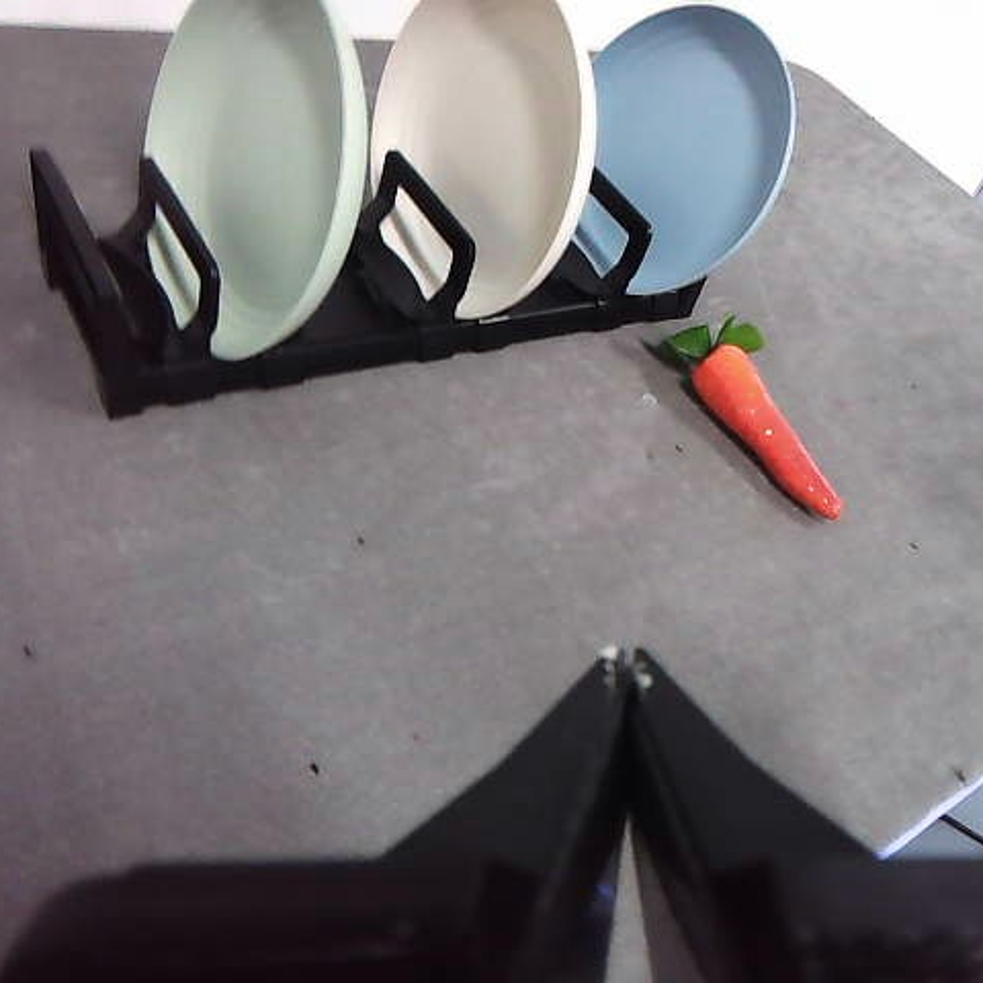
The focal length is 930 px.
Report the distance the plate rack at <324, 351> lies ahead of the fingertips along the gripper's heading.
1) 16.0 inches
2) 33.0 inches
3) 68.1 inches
1
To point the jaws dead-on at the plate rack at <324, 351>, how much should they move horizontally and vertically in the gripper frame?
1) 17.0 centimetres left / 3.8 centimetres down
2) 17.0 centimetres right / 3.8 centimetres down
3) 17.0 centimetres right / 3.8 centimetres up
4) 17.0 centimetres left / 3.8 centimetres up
1
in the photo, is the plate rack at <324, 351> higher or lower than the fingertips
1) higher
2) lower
1
